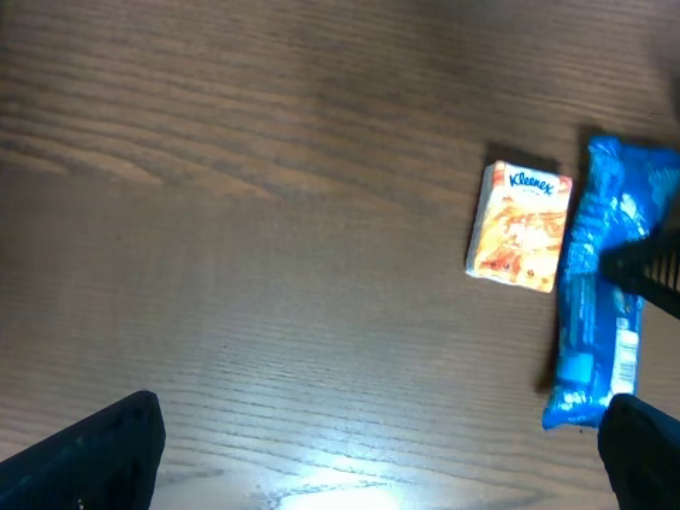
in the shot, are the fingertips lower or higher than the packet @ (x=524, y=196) Lower.
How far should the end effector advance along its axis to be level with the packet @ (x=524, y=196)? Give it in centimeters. 19.9 cm.
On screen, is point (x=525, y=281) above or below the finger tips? Above.
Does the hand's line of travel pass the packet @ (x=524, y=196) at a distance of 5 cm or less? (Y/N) N.
